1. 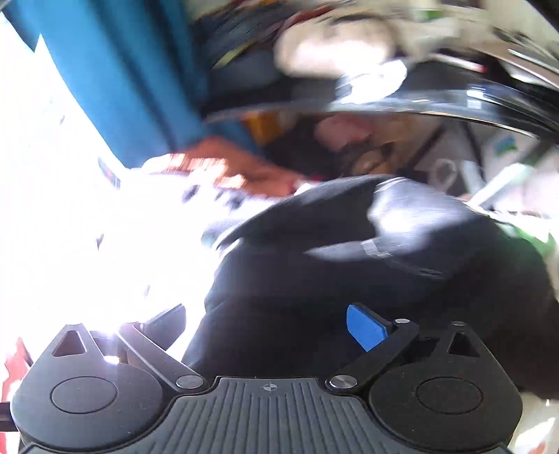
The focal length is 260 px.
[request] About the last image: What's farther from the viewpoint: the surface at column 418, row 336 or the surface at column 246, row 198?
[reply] The more distant is the surface at column 246, row 198.
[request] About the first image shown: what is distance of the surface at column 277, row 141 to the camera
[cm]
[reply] Depth: 71.8cm.
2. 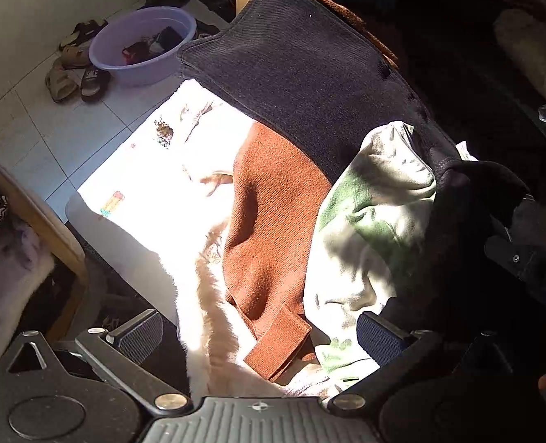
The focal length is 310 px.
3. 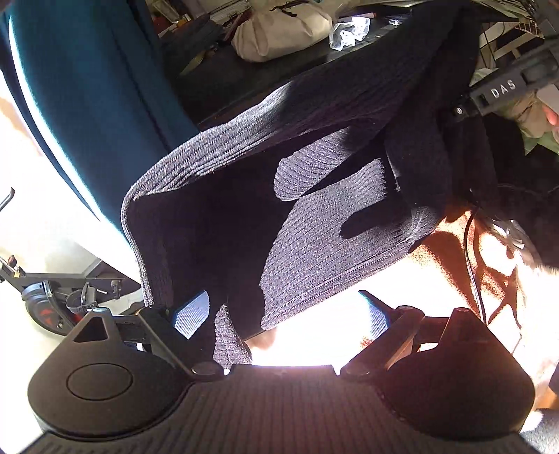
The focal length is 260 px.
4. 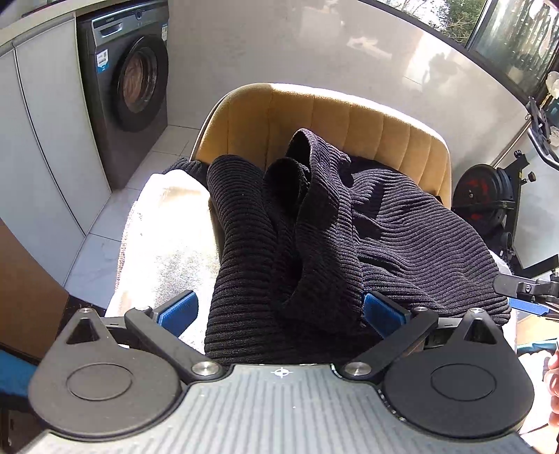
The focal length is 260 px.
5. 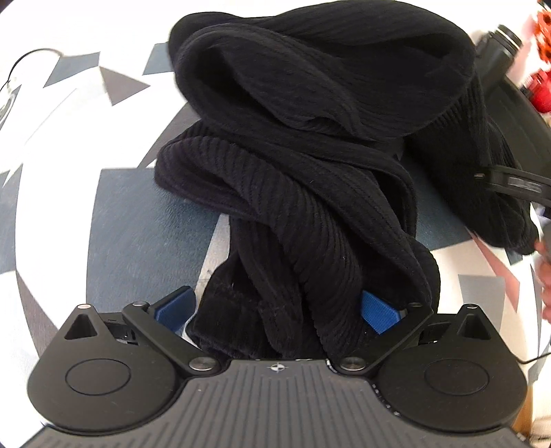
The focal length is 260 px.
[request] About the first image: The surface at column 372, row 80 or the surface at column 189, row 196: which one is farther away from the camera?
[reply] My answer is the surface at column 189, row 196.
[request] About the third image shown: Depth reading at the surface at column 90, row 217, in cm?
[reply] 33.2cm or so.
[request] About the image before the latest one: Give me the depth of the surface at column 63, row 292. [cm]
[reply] Depth: 71.1cm.
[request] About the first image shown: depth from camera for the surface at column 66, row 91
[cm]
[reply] Around 28.9cm.
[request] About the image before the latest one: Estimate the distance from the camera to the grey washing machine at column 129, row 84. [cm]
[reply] Roughly 85.2cm.
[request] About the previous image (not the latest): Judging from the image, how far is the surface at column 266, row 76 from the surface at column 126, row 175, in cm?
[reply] I get 86.5cm.
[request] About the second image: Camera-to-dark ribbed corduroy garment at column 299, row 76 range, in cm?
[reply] 32.2cm from the camera.
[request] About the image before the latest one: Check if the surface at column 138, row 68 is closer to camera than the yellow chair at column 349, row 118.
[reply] no
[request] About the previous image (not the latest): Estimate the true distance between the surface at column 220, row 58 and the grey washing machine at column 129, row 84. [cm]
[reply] Around 50.6cm.
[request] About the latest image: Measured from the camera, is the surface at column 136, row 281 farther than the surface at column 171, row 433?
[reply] yes
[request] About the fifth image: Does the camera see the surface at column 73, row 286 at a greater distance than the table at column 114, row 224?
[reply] no
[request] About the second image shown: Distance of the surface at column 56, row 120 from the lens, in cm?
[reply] I'd say 101.4cm.
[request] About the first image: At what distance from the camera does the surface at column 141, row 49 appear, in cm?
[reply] It's 30.9cm away.
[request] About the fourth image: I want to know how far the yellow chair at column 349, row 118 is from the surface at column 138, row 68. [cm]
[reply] Just about 110.3cm.
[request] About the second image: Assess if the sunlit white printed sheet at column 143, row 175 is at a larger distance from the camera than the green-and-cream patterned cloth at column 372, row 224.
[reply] yes
